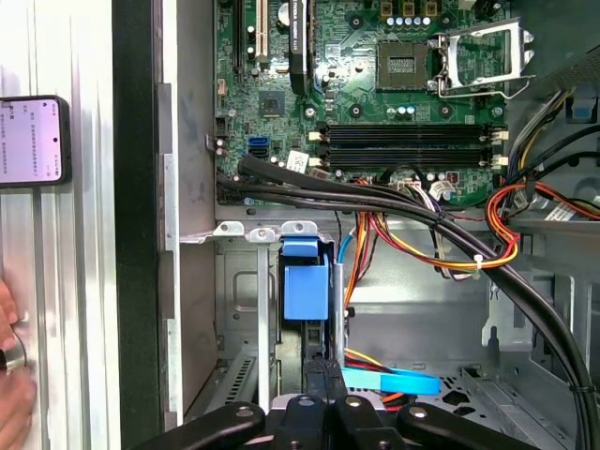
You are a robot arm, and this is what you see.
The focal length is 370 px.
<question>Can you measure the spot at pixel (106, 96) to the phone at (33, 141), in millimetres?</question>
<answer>Estimated: 75 millimetres.</answer>
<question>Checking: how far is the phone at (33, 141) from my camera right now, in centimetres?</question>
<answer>Around 32.7 centimetres.</answer>
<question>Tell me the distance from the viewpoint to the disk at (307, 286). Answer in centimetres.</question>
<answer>It's roughly 18.0 centimetres from the lens.</answer>
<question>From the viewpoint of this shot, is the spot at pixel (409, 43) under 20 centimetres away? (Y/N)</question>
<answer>N</answer>
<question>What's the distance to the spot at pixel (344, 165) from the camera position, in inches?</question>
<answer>Looks like 12.1 inches.</answer>
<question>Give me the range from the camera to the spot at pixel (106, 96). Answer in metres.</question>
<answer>Maybe 0.335 metres.</answer>
